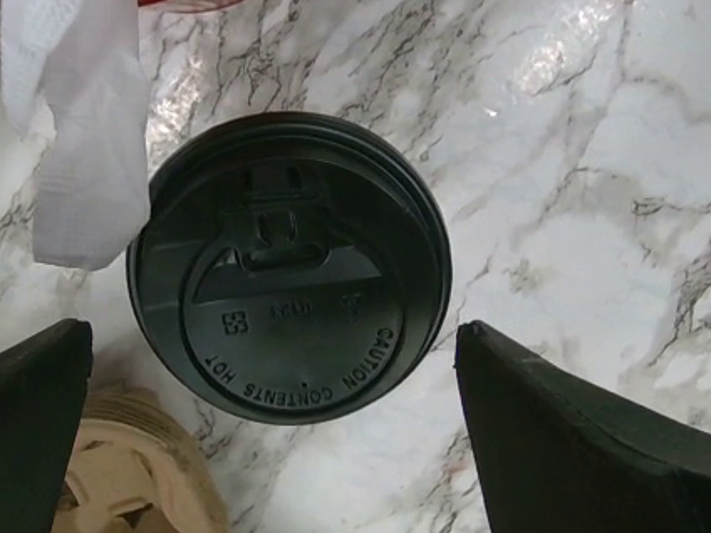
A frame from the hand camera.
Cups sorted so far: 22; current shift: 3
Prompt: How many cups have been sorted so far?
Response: So far, 22 cups have been sorted.

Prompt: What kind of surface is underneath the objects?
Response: The objects are over a white surface with grey marble-like veins.

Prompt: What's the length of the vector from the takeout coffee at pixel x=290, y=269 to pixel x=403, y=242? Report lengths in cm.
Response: 3.0

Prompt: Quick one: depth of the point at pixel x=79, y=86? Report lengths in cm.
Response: 8.3

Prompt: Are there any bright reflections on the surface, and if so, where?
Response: Yes, there are bright reflections on the surface toward the top of the picture.

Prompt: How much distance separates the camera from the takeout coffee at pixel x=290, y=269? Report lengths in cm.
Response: 17.1

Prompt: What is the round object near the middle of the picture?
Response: A black plastic cup lid

